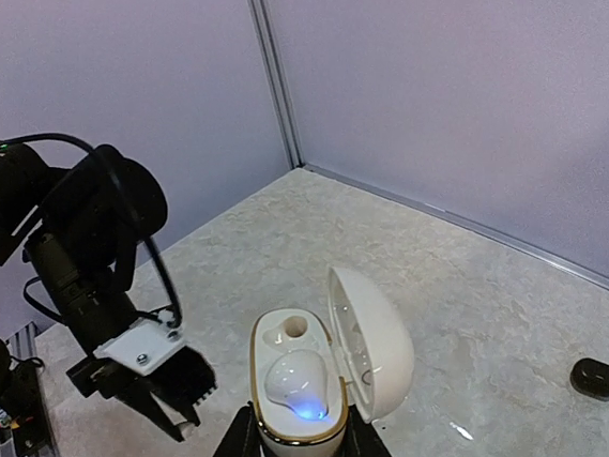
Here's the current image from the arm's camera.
Camera-to-pixel column 270, row 3 range?
=> Approx. 678 millimeters
Give the 3D distance separating the open case at column 292, row 412 and pixel column 270, row 3.
=> Approx. 800 millimeters
What's the z-distance of the open case at column 292, row 412 from the camera?
=> Approx. 74 millimeters
Tell me how far into the scene pixel column 476, row 237 sits, measured from the camera.
=> Approx. 554 millimeters
Measure the straight-line distance from pixel column 416, row 311 to pixel column 476, row 237.
=> Approx. 186 millimeters
Depth to pixel column 256, row 131, please.
=> Approx. 822 millimeters
Find out if pixel column 269, row 201 is farther than 2000 millimeters from the camera
True or false?
=> False
